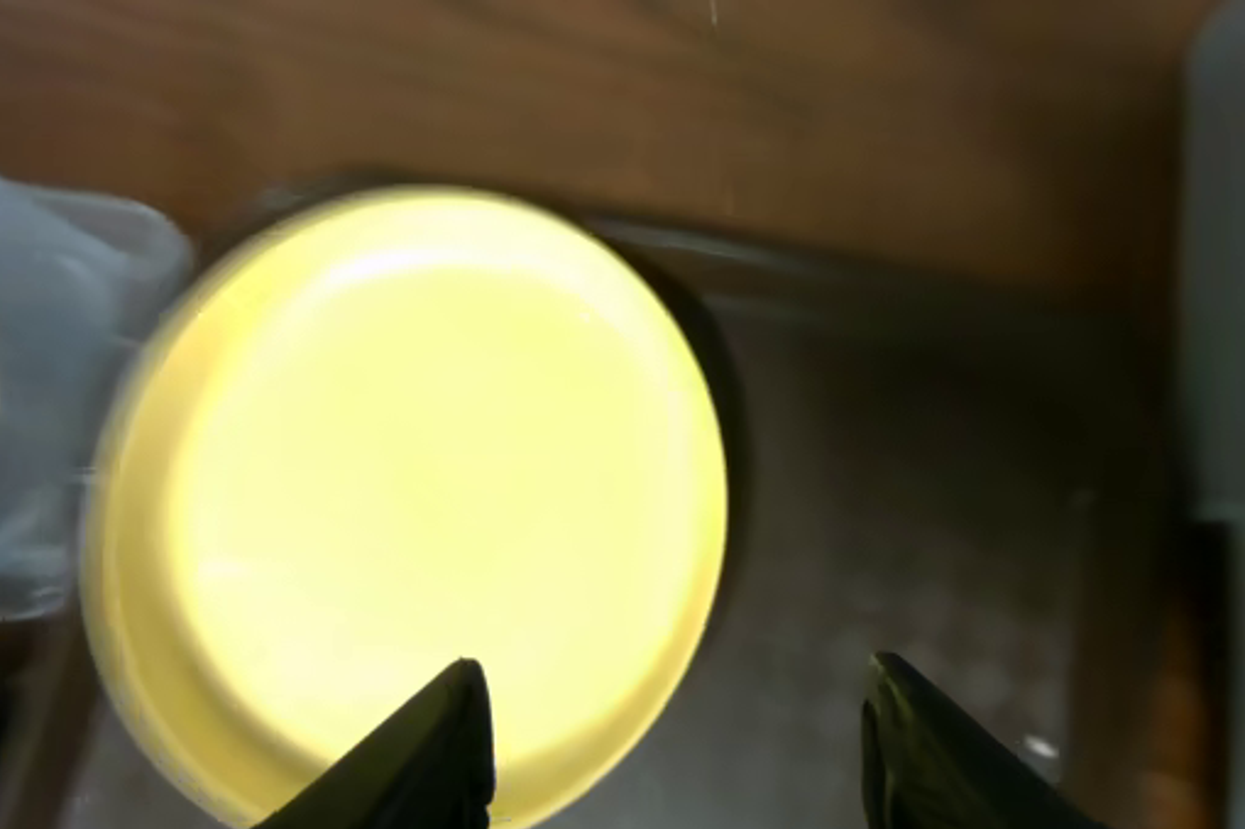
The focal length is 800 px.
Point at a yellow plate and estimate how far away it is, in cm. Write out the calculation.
Position in the image: (397, 465)
Endpoints: (91, 493), (743, 529)
Size in pixels = √((743 − 91)² + (529 − 493)²) = 653 px
Physical size ≈ 19.7 cm
Distance = focal length × physical size / size in pixels = 800 × 19.7 / 653 = 24.1 cm
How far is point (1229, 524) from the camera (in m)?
0.197
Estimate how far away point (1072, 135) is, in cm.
24.1
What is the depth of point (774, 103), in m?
0.255
